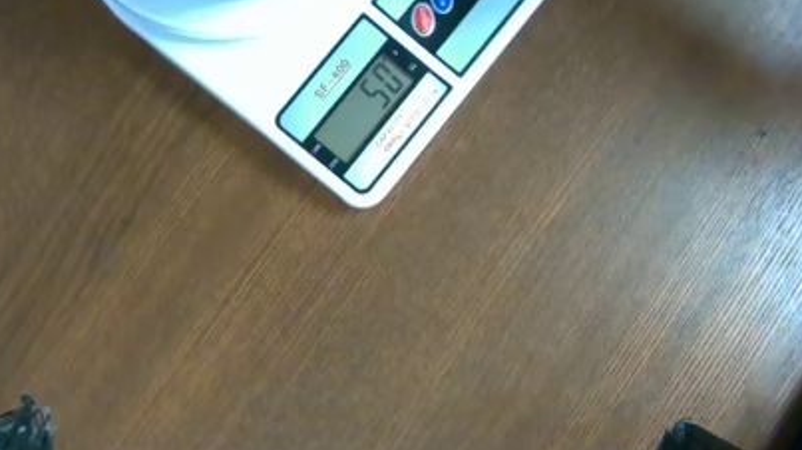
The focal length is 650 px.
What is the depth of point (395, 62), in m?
0.31
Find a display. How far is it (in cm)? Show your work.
Position in the image: (383, 86)
Endpoints: (330, 148), (399, 66)
Size in pixels = √((399 - 330)² + (148 - 66)²) = 107 px
Actual size ≈ 5.1 cm
Depth = focal length × actual size / size in pixels = 650 × 5.1 / 107 = 31.0 cm
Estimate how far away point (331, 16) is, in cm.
30.4
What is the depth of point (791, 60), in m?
0.33
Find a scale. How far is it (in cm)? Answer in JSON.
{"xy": [347, 54], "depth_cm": 30.5}
